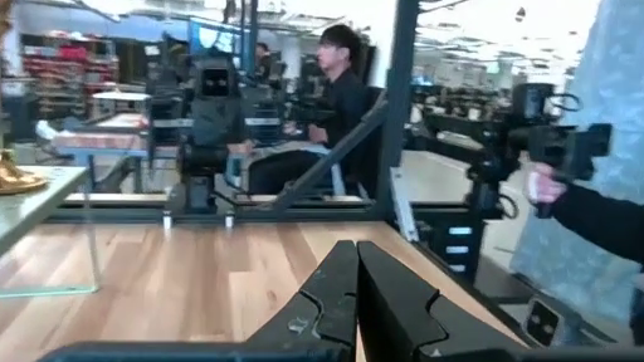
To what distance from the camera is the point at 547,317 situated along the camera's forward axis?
419 mm

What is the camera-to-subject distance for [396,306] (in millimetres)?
70

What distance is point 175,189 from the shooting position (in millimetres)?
756

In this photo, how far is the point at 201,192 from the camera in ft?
2.38

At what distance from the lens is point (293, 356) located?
0.112ft

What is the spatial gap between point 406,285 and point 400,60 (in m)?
0.73

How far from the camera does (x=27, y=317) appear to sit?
1.256ft

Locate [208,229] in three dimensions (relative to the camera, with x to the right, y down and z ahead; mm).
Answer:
(-180, 77, 641)

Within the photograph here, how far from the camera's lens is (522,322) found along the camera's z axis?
17.51 inches

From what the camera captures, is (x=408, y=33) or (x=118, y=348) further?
(x=408, y=33)

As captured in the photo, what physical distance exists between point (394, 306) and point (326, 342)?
17mm

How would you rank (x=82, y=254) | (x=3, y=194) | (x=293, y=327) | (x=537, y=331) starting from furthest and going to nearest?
(x=82, y=254), (x=537, y=331), (x=3, y=194), (x=293, y=327)

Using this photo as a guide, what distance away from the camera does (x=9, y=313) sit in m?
0.39

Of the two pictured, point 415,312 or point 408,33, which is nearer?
point 415,312

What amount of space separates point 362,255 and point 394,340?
2.7 centimetres

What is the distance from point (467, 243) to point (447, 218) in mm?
82

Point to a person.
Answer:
(336, 74)

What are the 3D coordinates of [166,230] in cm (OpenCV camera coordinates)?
(-24.0, 7.7, 62.5)
